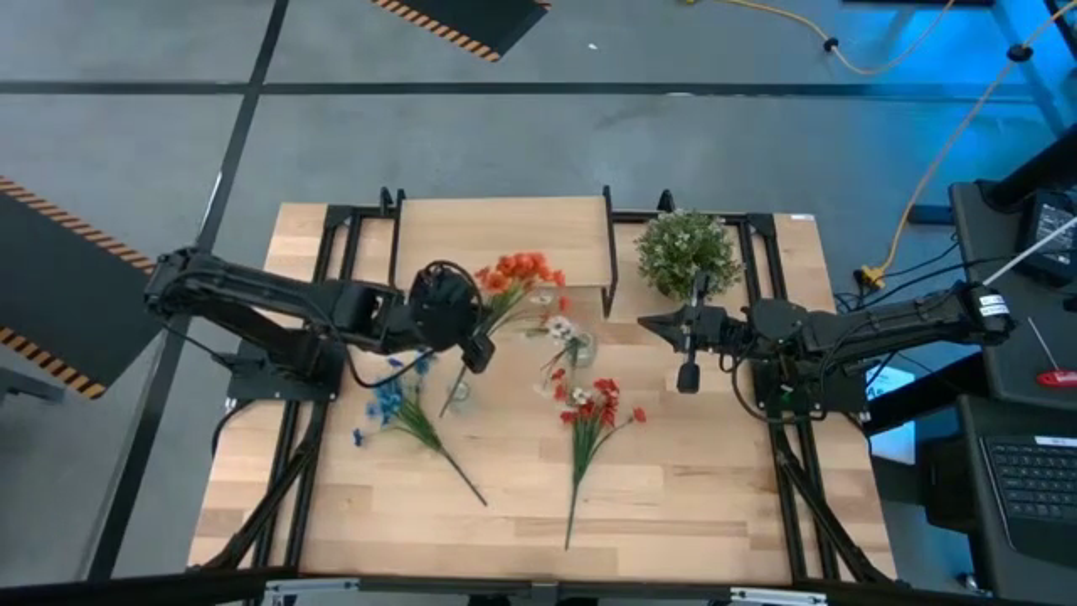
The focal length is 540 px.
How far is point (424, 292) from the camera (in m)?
0.809
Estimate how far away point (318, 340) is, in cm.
93.7
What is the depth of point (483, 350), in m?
0.742
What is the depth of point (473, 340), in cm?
75.1
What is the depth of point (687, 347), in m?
0.822
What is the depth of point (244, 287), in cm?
65.8
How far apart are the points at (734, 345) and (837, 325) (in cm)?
15.0
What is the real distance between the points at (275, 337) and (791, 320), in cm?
78.2
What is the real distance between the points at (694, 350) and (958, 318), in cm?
35.1
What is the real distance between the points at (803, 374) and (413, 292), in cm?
65.8
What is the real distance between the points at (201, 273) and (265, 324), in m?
0.205
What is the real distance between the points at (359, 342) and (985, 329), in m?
0.845
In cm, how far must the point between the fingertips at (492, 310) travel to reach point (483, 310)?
2.9
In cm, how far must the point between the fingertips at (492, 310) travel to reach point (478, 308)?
3.1
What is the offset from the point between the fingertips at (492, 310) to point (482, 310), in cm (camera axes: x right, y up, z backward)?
-1.3, 0.0, 3.1
